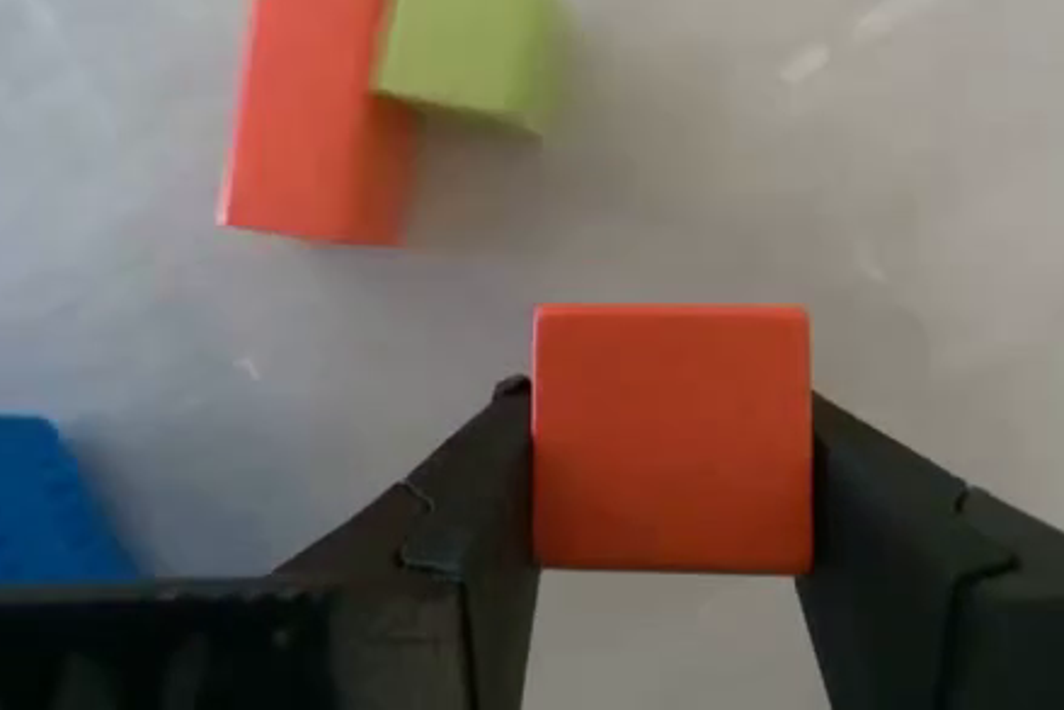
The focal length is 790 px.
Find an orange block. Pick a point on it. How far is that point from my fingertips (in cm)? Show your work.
Where the fingertips would meet: pixel (661, 418), depth ≈ 11.0 cm
Orange block: pixel (670, 384), depth ≈ 8.6 cm
Forward = object depth - fingertip depth = 8.6 - 11.0 = -2.4 cm
Right of the fingertips ≈ -0.1 cm
Down from the fingertips ≈ -0.8 cm
Straight-line distance = √(forward² + right² + down²) = √((-2.4)² + (-0.1)² + (-0.8)²) = 2.5 cm
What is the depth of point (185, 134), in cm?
19.8
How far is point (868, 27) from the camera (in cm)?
18.1
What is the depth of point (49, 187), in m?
0.202
